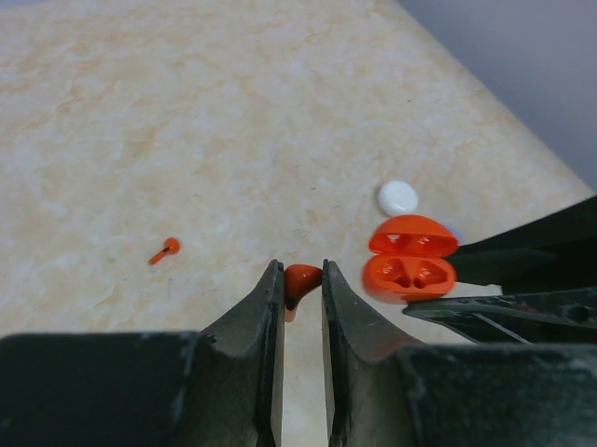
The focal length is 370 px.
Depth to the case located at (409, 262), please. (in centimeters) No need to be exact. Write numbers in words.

nineteen centimetres

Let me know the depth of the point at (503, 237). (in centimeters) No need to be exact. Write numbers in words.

twenty centimetres

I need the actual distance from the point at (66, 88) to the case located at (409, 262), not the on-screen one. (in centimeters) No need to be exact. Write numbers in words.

forty-three centimetres

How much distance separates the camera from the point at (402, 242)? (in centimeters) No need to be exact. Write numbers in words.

nineteen centimetres

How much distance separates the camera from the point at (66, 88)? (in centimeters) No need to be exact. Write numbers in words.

forty-one centimetres

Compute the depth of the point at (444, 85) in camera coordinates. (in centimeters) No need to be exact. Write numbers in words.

fifty-nine centimetres

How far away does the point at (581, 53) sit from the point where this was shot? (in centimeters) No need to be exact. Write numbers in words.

fifty-four centimetres

